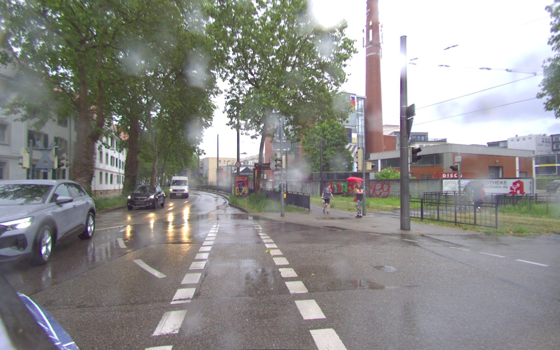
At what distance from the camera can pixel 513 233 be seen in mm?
9583

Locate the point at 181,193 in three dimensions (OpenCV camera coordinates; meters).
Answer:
(-10.61, 2.12, 32.95)

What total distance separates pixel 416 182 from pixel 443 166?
4.89 meters

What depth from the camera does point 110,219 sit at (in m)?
13.2

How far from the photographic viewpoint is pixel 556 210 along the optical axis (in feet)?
47.5

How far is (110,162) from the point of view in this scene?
47.2 metres

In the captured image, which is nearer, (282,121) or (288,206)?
(282,121)

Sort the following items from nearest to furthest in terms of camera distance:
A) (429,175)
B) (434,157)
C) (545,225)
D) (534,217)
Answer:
(545,225), (534,217), (434,157), (429,175)

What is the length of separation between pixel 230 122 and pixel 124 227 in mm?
11001

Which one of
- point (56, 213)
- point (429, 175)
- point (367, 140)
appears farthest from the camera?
point (367, 140)

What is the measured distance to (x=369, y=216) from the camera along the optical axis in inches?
580

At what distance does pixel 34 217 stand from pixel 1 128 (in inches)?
994

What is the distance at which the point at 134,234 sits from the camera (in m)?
24.4

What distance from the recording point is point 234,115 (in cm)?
1941

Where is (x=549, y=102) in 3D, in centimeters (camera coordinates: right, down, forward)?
(1678, -427, 1780)

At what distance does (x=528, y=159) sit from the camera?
32.1 meters

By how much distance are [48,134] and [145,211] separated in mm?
18414

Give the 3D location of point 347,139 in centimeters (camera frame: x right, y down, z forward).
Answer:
(1223, -578, 4969)

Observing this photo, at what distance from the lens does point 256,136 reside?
22180 millimetres

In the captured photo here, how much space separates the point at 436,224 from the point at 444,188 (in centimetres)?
1304

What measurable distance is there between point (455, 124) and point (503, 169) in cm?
1714

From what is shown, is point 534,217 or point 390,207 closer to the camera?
point 534,217
